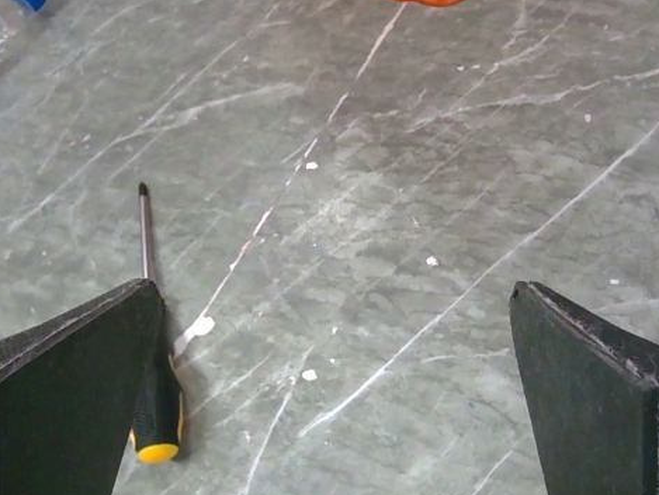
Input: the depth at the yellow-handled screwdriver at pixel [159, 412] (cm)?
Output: 33.5 cm.
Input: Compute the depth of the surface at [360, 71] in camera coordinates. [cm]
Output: 43.6 cm.
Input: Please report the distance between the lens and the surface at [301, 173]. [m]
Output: 0.411 m.
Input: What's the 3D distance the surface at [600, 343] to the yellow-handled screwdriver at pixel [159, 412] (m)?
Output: 0.282 m.
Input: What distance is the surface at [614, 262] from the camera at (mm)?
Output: 318 mm.
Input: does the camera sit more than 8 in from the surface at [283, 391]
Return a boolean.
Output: True
